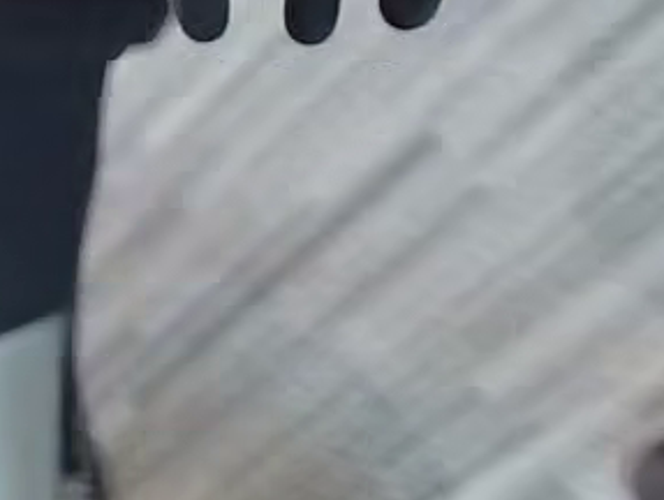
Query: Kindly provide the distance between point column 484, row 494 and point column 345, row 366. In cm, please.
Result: 14.9 centimetres
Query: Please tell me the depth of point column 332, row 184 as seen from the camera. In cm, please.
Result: 69.7 centimetres
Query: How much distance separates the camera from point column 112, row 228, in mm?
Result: 788 millimetres
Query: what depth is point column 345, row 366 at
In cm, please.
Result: 66.3 centimetres
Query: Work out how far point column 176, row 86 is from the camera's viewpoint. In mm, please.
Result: 786 millimetres
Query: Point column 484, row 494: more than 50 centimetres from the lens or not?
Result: Yes
